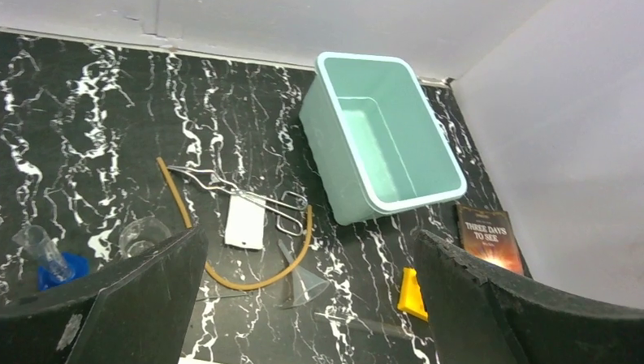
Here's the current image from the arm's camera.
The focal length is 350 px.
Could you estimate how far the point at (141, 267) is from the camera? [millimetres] Approx. 94 millimetres.
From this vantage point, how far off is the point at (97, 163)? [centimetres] Approx. 49.4 centimetres.
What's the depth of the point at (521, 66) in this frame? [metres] Approx. 0.853 metres.
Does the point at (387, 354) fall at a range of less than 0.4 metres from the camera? No.
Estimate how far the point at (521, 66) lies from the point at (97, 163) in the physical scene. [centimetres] Approx. 91.3 centimetres.
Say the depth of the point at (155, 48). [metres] Approx. 0.620 metres.
